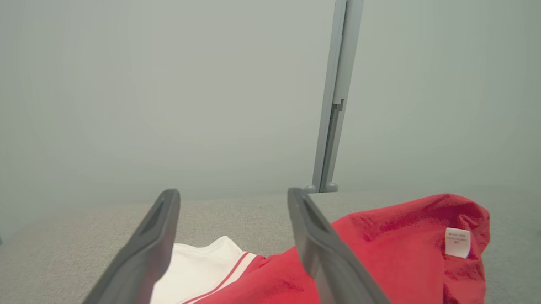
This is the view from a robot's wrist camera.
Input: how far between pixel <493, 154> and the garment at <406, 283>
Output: 0.921 m.
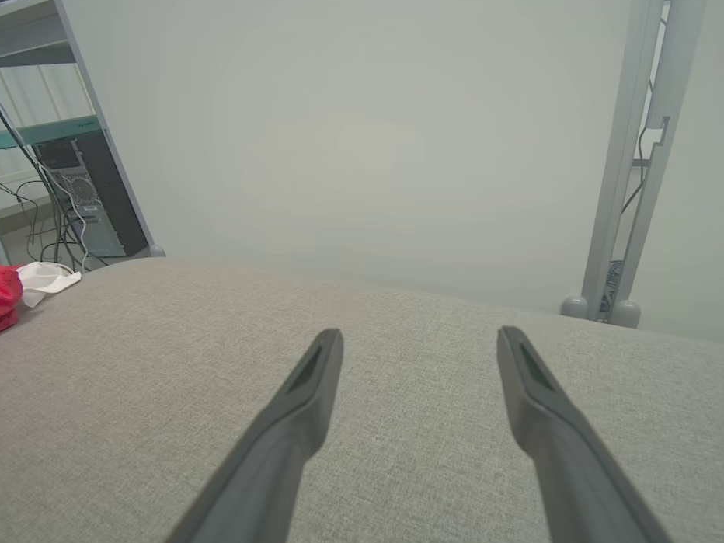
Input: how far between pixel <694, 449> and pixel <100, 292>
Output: 0.574 m.
